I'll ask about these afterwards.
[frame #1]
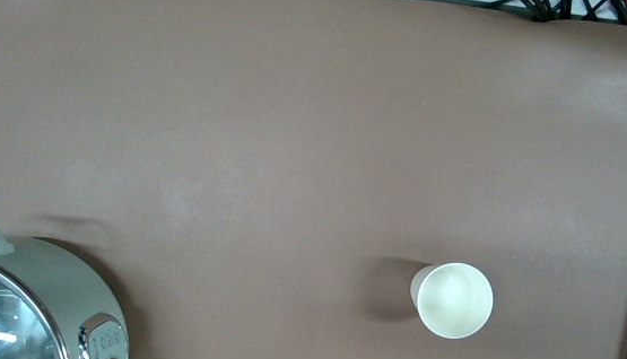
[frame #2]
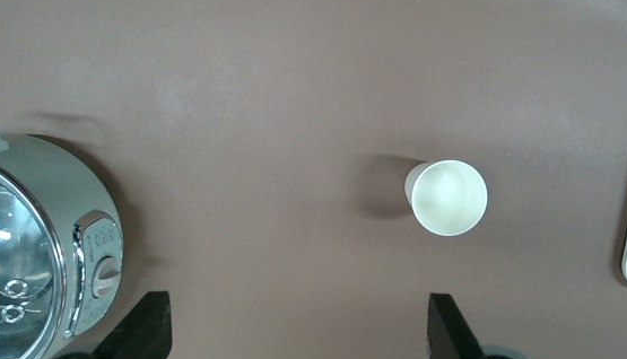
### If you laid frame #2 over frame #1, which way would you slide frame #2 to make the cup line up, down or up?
down

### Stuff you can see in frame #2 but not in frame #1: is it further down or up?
down

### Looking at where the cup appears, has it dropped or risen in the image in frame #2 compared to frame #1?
risen

